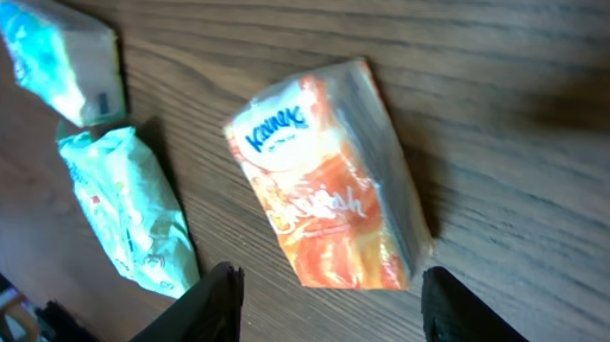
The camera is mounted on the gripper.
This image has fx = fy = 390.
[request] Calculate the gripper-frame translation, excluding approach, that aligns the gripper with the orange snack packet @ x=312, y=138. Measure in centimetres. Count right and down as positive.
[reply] -0.9, -2.4
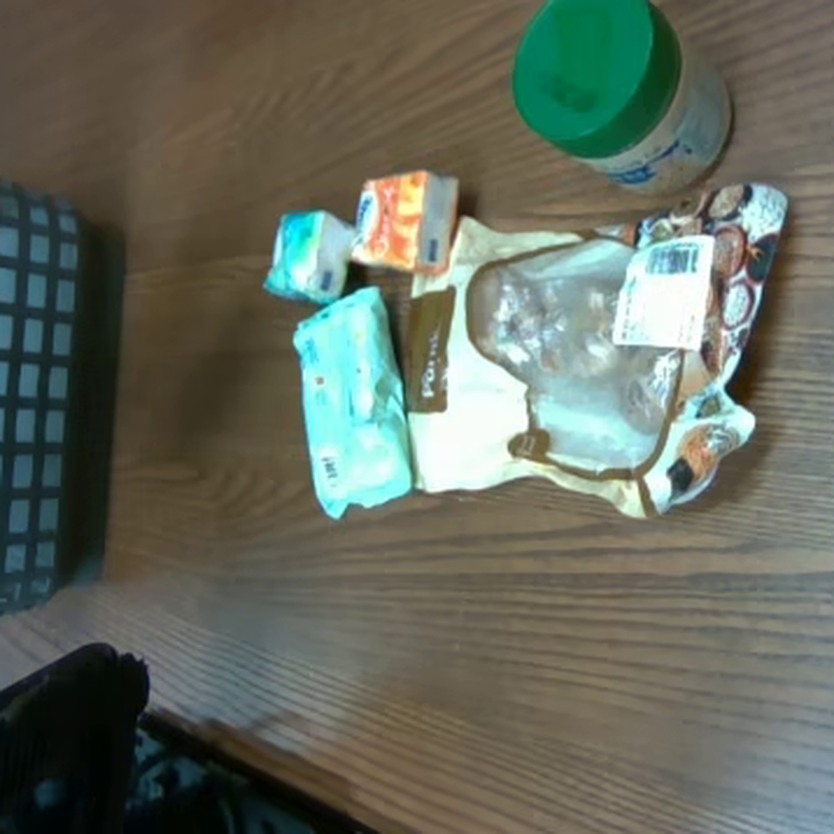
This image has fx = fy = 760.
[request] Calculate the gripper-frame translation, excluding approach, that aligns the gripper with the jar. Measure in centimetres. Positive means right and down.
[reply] 3.3, -6.4
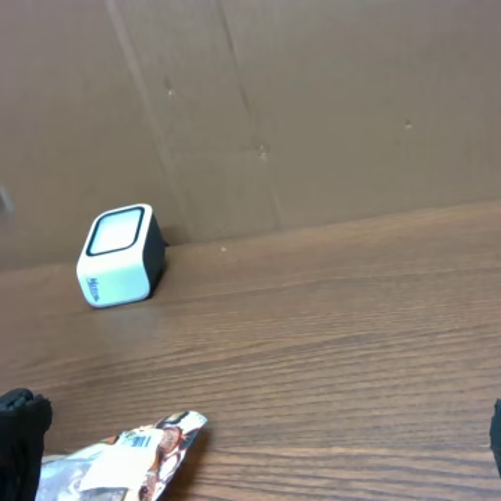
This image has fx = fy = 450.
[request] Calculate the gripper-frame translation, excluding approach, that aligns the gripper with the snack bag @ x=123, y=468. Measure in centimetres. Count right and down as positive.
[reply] -10.1, 17.7
